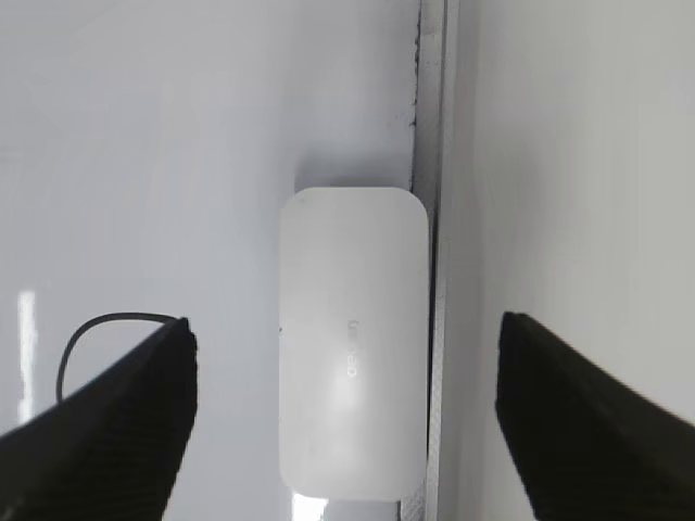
Which lies at the greater depth: the surface at [531, 331] or the surface at [588, 284]? Answer: the surface at [588, 284]
What is the distance between the camera and the surface at [88, 450]? Answer: 7.3 cm
Work out how far the surface at [604, 363] is from the camera's viewpoint. Answer: 25.6 cm
